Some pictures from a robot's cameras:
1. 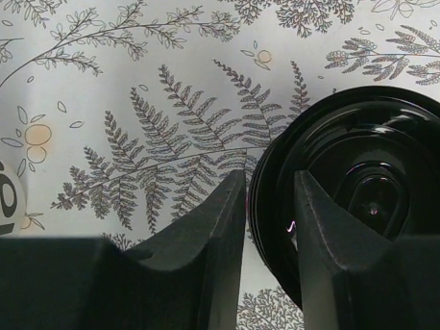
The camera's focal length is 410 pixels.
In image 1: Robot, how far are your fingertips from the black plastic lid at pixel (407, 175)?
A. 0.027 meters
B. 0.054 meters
B
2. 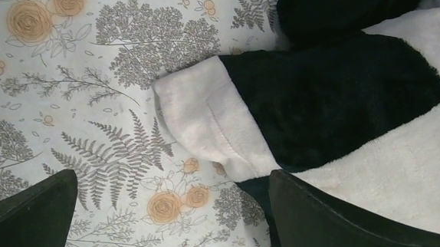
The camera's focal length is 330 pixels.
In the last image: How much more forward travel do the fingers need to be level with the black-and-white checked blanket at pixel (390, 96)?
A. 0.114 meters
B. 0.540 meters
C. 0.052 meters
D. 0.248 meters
A
